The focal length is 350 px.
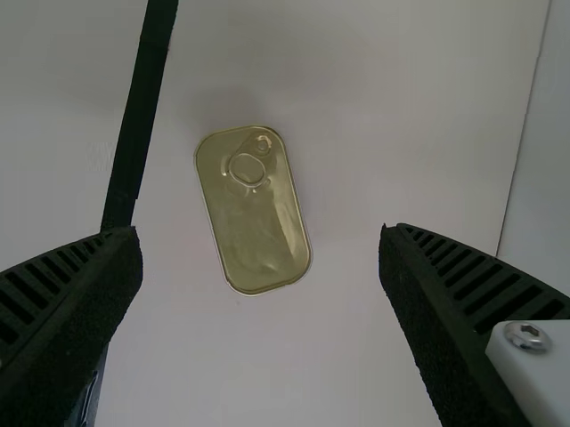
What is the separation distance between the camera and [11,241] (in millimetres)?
223

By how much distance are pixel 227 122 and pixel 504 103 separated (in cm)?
24.0

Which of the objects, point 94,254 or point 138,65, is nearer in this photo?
point 94,254

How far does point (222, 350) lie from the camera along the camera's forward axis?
0.257 meters

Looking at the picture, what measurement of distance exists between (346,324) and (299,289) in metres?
0.049

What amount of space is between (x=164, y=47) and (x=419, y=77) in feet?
0.648

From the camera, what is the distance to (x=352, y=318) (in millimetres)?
280

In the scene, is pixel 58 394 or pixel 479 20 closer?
pixel 58 394

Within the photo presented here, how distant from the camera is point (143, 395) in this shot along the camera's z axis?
0.246m

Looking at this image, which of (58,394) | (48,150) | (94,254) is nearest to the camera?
(58,394)

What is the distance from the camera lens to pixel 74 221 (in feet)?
0.758

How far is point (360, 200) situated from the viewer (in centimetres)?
27.7

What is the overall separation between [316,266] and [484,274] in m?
0.191

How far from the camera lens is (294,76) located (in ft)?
0.851

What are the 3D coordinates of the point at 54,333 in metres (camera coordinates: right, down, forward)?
(-0.045, 0.024, 0.068)

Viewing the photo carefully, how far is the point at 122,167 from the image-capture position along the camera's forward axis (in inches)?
9.30

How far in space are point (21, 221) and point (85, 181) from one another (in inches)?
1.83

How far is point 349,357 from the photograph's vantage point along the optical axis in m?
0.281

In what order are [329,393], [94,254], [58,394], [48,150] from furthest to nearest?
[329,393] → [48,150] → [94,254] → [58,394]

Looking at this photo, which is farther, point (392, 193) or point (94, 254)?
point (392, 193)

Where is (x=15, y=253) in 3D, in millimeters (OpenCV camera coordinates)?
(-175, 27, 224)

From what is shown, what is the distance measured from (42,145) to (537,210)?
1.224 feet

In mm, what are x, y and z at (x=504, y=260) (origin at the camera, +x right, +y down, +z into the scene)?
(194, 42, 307)
